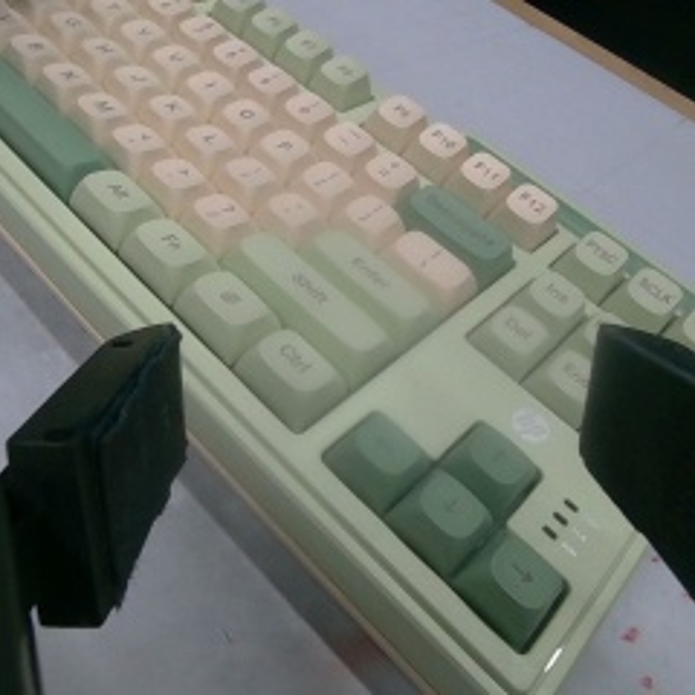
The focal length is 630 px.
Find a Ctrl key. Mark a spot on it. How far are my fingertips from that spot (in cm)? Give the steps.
Where the fingertips would meet: pixel (384, 383), depth ≈ 11.2 cm
Ctrl key: pixel (282, 369), depth ≈ 14.6 cm
Ahead = object depth - fingertip depth = 14.6 - 11.2 = 3.4 cm
Right of the fingertips ≈ -2.1 cm
Down from the fingertips ≈ -0.1 cm
Distance = √(ahead² + right² + down²) = √(3.4² + (-2.1)² + (-0.1)²) = 4.0 cm
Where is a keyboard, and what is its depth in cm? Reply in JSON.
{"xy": [236, 195], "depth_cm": 18.5}
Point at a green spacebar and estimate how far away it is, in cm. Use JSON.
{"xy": [47, 140], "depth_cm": 17.8}
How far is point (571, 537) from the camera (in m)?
0.14
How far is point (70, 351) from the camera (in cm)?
16.8
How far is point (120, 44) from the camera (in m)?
0.22
